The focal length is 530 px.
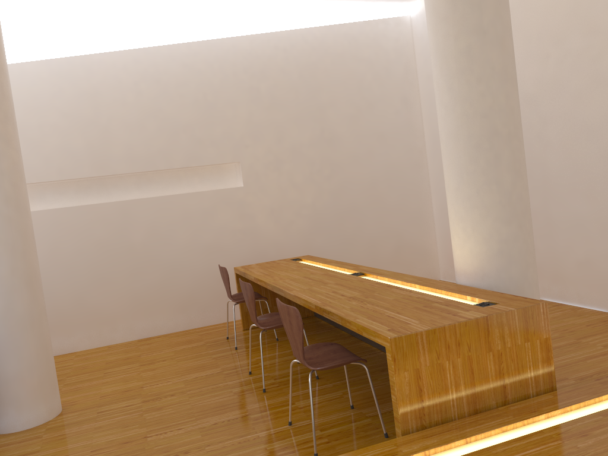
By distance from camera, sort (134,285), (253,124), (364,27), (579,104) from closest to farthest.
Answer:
(579,104) < (134,285) < (253,124) < (364,27)

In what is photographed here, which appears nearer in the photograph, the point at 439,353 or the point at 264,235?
the point at 439,353

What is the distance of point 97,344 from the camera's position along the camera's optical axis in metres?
5.10

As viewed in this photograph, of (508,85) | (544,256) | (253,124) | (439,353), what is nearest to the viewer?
(439,353)

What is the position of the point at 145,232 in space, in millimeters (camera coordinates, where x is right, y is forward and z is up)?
(-1572, 5230, -44)

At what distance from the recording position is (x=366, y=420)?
8.92 ft

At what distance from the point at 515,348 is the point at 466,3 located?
1691 millimetres

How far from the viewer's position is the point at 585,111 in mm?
4036

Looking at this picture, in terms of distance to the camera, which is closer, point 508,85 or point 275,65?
point 508,85

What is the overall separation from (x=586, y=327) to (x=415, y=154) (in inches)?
116

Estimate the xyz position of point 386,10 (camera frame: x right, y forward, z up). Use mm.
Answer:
(961, 6156, 2537)

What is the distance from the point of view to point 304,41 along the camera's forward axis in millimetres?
5723

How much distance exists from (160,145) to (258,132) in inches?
40.3

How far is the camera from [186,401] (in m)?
3.33

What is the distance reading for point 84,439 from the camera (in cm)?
295

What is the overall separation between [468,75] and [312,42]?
134 inches

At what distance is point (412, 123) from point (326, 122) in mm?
1067

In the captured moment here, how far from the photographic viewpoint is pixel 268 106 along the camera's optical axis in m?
5.60

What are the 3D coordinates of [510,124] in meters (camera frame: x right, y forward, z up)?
(1.05, 2.69, 0.53)

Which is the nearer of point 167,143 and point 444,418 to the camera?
point 444,418

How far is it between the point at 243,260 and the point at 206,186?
89cm

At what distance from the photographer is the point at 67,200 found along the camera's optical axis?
5202 millimetres

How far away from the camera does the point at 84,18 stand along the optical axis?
514 centimetres
